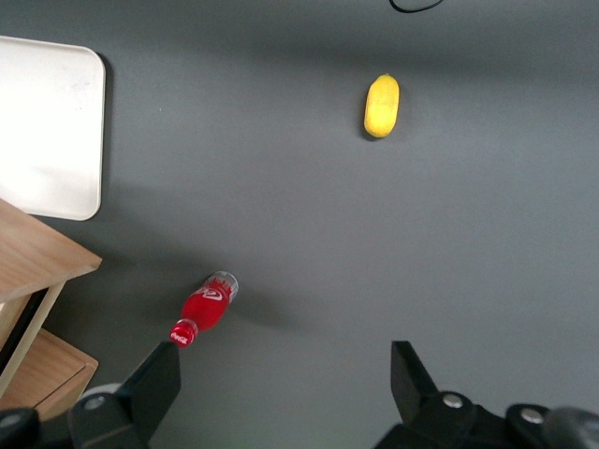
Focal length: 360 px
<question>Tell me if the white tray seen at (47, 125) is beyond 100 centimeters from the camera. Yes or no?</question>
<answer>no</answer>
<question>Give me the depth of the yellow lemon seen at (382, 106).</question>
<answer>51.0 centimeters</answer>
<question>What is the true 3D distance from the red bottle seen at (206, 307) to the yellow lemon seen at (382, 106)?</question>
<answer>36.9 centimeters</answer>
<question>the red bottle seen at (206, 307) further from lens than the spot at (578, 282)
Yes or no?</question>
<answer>no</answer>
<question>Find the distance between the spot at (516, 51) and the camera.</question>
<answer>54.2 centimeters</answer>
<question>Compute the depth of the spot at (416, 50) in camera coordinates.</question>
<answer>54.4 centimeters</answer>
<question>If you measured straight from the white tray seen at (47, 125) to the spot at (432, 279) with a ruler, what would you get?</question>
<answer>67.2 centimeters</answer>
